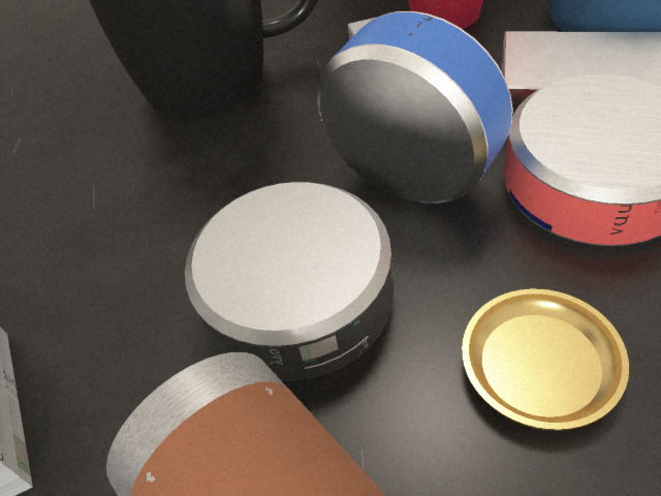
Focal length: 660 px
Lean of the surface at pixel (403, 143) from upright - 0 deg
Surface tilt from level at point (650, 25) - 89 deg
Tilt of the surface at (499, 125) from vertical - 10 deg
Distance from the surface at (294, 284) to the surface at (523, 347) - 3.7in
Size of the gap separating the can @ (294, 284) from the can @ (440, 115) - 1.1in
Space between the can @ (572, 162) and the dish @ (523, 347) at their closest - 1.3in
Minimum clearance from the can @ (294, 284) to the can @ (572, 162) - 2.7in
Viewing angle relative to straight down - 40 deg
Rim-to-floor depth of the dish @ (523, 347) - 0.3in
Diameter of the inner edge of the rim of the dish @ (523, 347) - 2.2in
